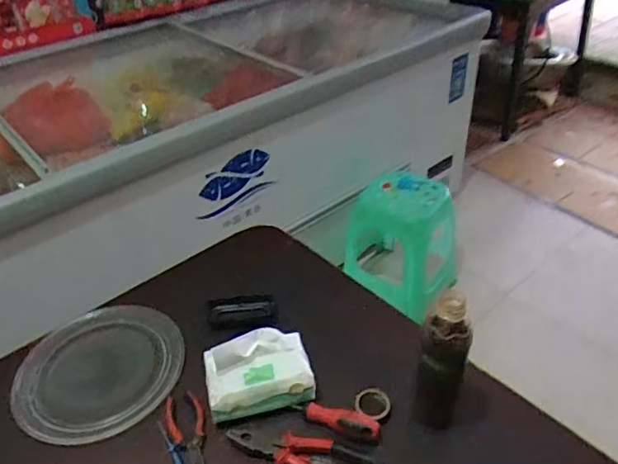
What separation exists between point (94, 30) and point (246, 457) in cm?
198.1

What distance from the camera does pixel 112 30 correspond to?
2.25 m

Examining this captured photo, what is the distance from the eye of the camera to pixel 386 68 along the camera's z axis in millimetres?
1809

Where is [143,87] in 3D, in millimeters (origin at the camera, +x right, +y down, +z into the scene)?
(-604, -524, 1899)

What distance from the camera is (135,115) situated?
6.265 ft

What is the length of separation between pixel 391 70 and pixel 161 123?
905mm

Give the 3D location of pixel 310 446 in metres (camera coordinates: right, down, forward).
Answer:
(0.002, 0.271, 0.661)

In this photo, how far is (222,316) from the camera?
0.85 m

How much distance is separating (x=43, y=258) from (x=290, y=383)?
916mm

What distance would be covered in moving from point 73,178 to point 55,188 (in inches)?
1.98

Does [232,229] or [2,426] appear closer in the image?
[2,426]

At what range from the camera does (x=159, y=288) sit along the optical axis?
1.00m

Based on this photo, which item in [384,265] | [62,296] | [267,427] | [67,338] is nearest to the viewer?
[267,427]

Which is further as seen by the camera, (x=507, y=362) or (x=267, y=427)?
(x=507, y=362)

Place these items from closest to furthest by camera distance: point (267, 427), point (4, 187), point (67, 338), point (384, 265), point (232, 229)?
point (267, 427) < point (67, 338) < point (232, 229) < point (4, 187) < point (384, 265)

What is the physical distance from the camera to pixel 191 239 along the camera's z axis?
1494 millimetres

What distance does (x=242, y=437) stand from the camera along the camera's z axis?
67.2cm

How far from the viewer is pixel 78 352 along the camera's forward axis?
80.4 cm

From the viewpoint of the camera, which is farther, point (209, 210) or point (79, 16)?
point (79, 16)

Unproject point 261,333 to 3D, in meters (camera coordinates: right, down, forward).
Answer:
(-0.066, 0.140, 0.723)

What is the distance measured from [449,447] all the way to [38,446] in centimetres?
54.8

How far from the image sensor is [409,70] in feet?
6.52

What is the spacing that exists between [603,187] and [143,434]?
2437 mm
